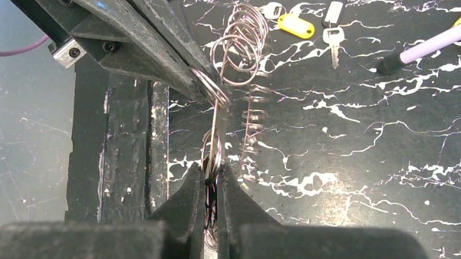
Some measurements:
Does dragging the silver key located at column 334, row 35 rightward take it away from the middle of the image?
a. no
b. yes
b. yes
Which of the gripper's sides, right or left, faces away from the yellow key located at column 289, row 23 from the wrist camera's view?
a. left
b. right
a. left
